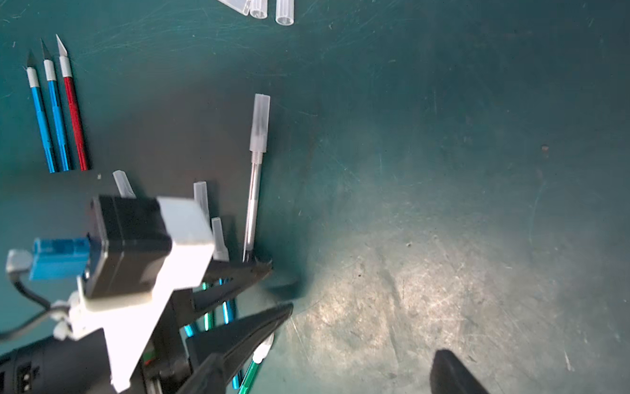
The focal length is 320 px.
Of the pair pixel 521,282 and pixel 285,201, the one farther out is pixel 285,201.
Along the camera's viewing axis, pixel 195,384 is 0.081 m out.
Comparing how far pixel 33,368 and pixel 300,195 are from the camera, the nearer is pixel 33,368.
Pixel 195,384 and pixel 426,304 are 0.168 m apart.
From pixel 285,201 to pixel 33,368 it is 0.166 m.
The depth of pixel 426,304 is 0.211 m.
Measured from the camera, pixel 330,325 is 0.243 m away.
